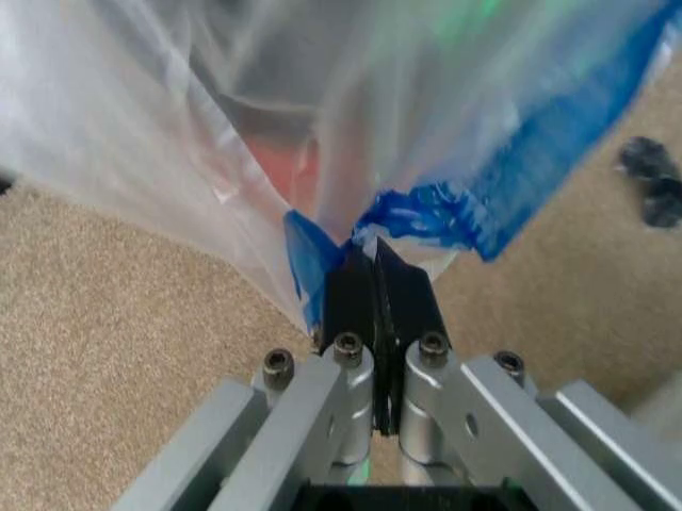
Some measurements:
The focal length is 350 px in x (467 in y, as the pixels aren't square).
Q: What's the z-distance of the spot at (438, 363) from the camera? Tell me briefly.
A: About 9 centimetres from the camera.
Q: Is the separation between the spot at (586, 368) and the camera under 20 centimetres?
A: No.
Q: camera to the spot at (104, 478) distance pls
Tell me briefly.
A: It's 37 centimetres away.
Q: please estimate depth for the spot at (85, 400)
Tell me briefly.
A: Its depth is about 38 centimetres.
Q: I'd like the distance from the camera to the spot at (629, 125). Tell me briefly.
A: About 41 centimetres.
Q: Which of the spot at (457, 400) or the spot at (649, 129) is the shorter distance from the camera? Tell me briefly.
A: The spot at (457, 400), by the look of it.
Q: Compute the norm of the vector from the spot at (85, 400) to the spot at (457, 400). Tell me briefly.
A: Roughly 44 centimetres.
